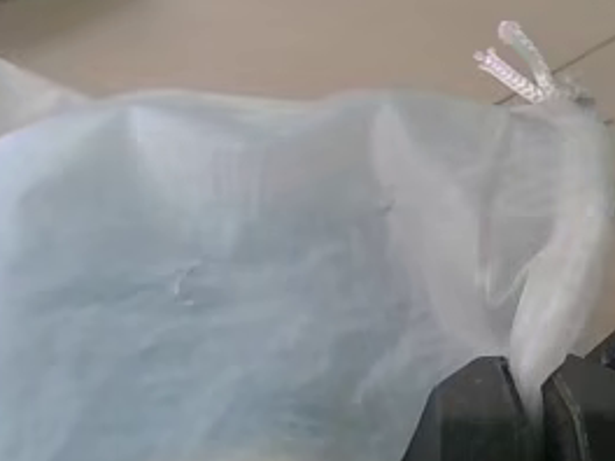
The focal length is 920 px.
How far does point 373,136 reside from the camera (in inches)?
5.27

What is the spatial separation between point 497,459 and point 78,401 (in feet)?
0.163

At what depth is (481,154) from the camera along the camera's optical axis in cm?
12.4

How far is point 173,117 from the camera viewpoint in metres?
0.140

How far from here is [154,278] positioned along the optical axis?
0.386 feet

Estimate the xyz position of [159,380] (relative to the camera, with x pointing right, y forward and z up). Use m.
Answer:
(-0.016, 0.104, -0.017)

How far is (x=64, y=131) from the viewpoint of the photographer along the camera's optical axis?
136mm

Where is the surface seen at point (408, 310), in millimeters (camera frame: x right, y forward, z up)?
(12, 110, -10)

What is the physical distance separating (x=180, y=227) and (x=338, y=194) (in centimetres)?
2.1

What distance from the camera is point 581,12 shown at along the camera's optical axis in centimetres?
37.7

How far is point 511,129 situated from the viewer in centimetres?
12.4

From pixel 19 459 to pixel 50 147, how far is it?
0.052m

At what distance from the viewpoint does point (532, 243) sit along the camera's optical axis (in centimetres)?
10.9

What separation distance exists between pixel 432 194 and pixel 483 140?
1.1cm

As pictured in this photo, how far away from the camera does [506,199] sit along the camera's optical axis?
0.117 metres

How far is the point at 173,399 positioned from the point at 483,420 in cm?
4.0

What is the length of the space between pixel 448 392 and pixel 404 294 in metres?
0.034

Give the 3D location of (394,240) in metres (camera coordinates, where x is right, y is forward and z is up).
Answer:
(0.011, 0.119, -0.001)
